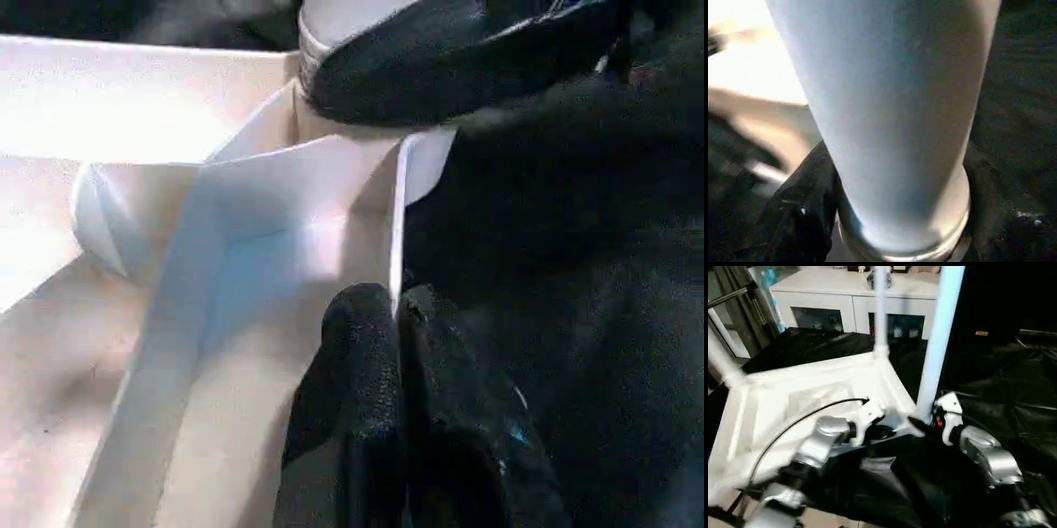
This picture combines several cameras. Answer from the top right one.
what is distance of pixel (942, 247) to the camera
Measure in cm. Answer: Maybe 7.6 cm.
